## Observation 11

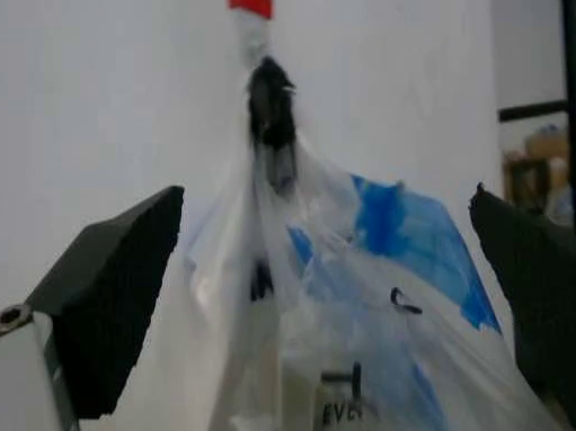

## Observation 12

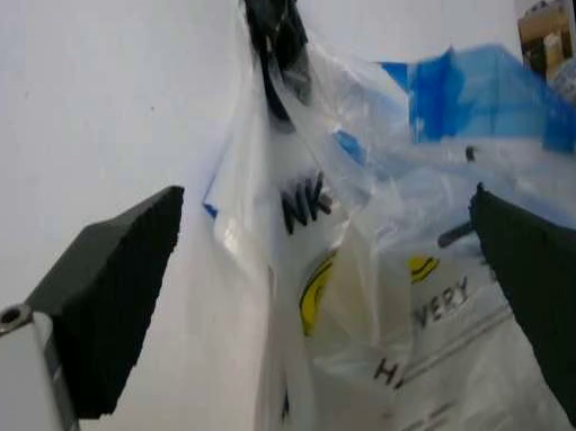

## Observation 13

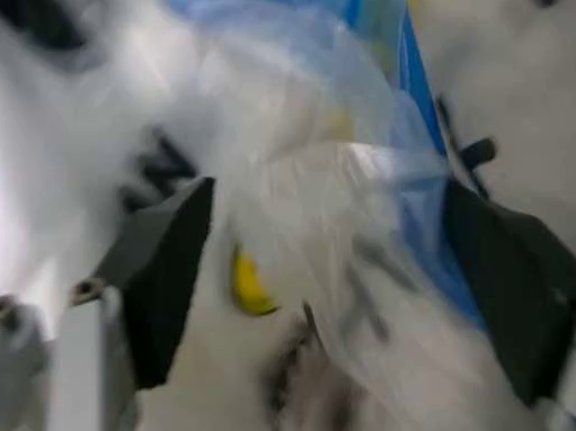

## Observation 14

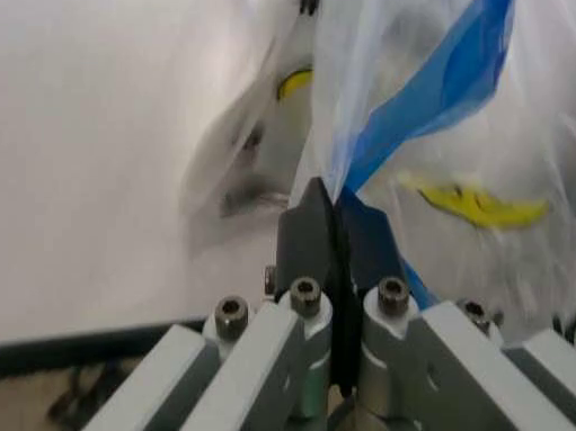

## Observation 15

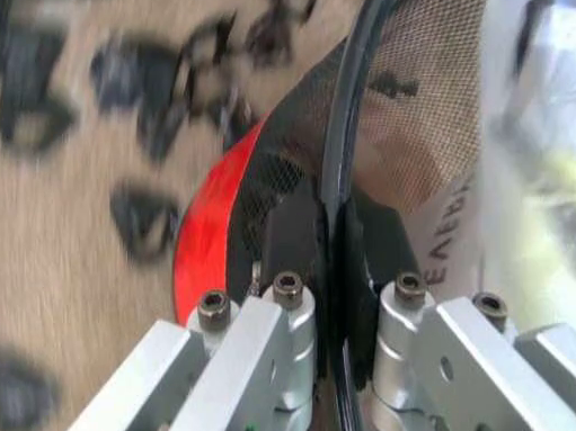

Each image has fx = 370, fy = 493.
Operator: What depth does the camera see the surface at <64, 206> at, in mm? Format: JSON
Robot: {"answer_mm": 351}
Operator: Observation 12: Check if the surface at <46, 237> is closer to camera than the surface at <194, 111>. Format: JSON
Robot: {"answer": true}
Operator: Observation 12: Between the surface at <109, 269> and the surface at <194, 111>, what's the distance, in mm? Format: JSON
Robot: {"answer_mm": 268}
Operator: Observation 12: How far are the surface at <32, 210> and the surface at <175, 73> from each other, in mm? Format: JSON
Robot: {"answer_mm": 139}
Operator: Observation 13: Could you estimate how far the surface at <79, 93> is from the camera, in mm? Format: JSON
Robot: {"answer_mm": 202}
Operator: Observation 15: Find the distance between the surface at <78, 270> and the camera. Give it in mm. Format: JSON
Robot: {"answer_mm": 349}
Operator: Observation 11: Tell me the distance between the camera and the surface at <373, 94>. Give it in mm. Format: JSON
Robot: {"answer_mm": 524}
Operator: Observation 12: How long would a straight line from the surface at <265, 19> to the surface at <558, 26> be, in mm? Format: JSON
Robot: {"answer_mm": 2282}
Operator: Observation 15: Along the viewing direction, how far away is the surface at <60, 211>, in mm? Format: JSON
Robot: {"answer_mm": 349}
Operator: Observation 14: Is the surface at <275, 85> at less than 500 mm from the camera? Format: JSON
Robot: {"answer": true}
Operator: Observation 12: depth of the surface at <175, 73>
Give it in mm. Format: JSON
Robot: {"answer_mm": 329}
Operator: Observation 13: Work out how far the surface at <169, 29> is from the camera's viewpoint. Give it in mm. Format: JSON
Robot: {"answer_mm": 218}
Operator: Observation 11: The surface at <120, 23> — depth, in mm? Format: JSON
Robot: {"answer_mm": 360}
